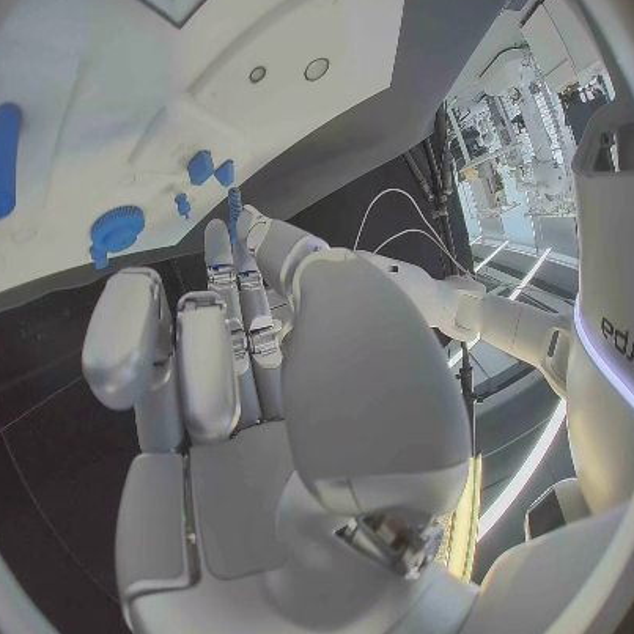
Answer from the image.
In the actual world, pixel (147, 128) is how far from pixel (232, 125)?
~7.2cm
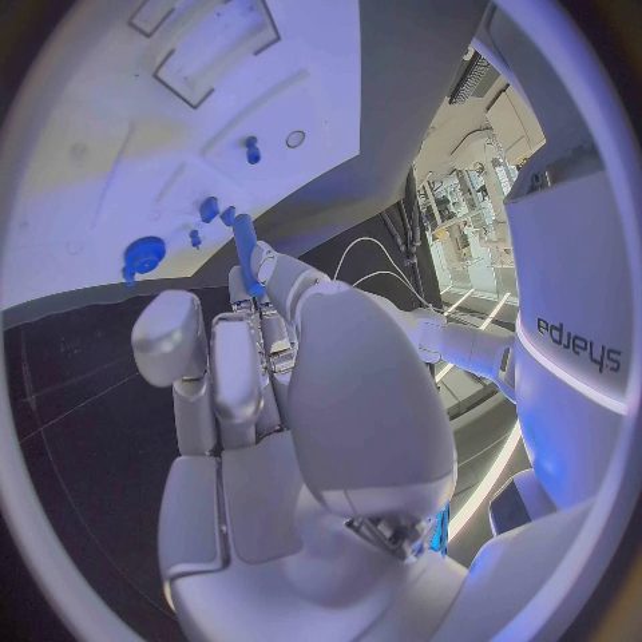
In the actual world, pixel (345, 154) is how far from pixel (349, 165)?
~3.6cm
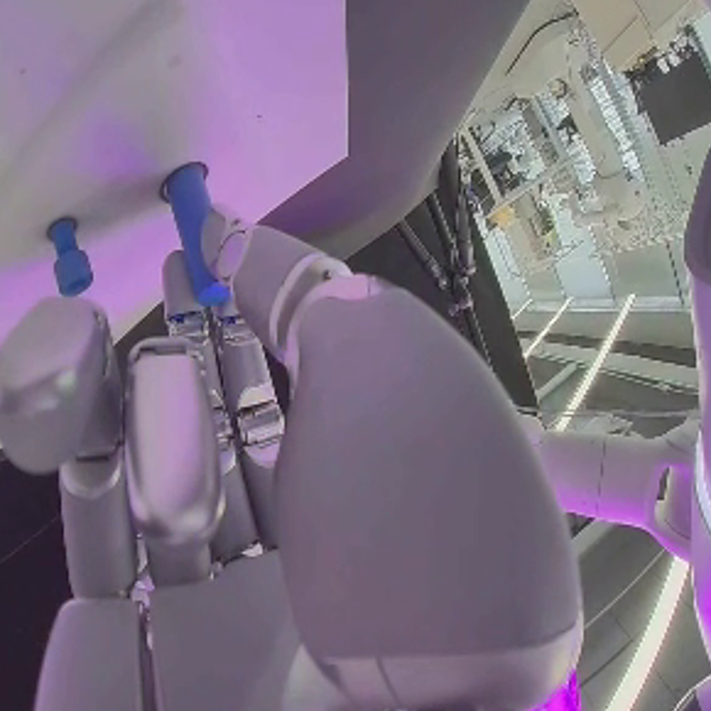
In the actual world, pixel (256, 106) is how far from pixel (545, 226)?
~391.6cm
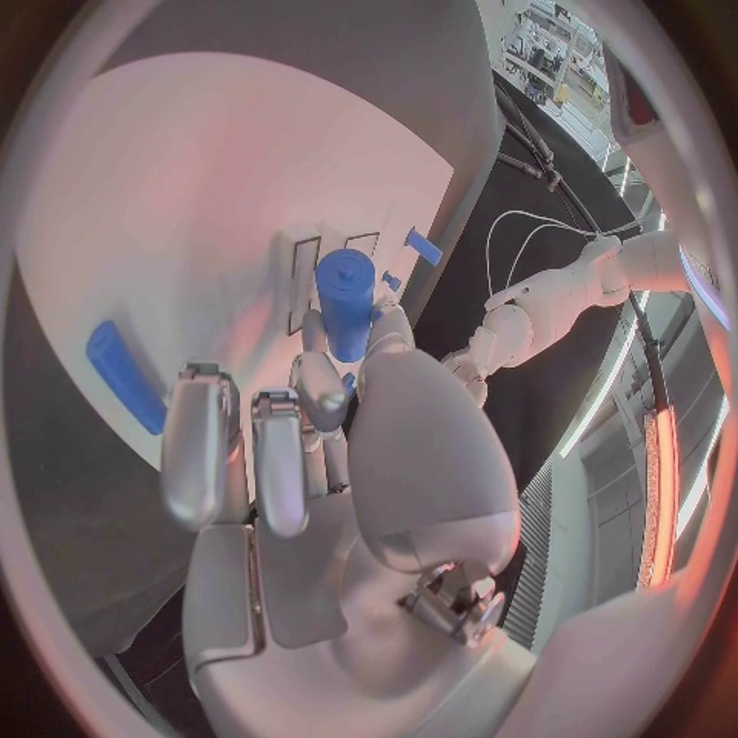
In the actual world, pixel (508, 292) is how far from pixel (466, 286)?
~37.7cm
